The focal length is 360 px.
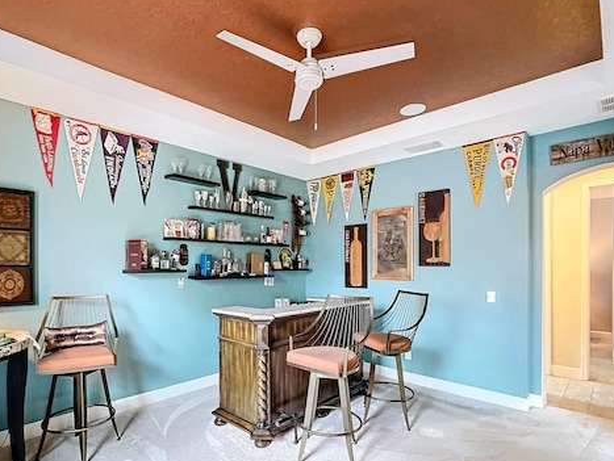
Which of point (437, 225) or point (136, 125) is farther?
point (437, 225)

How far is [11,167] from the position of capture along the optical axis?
8.77 ft

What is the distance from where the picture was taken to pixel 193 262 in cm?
387

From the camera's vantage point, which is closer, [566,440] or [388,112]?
[566,440]

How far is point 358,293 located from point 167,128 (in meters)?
2.96

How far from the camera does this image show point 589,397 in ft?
12.4

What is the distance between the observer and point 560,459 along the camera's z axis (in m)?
2.51

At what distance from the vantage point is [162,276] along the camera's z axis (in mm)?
3568

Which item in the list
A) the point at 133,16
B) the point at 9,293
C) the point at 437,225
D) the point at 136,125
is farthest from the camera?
the point at 437,225

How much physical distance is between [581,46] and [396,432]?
3.03 m

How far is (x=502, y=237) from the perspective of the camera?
3.71 meters

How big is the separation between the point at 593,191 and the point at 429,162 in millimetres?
3978

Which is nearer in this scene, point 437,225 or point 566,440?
point 566,440

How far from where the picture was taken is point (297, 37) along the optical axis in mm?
2363

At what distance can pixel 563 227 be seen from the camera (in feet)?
15.4

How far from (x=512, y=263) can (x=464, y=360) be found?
1.11m

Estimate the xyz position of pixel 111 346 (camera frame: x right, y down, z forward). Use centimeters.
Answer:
(-159, 94, 278)

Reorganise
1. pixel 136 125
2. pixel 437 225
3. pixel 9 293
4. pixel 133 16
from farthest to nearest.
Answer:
pixel 437 225 > pixel 136 125 > pixel 9 293 > pixel 133 16

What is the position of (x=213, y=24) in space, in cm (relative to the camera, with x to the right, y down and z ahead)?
(-57, -123, 227)

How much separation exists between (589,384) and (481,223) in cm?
234

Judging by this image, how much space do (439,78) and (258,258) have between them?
105 inches

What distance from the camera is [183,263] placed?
3722mm

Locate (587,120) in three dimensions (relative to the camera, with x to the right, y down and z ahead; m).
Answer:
(2.38, -0.93, 3.36)
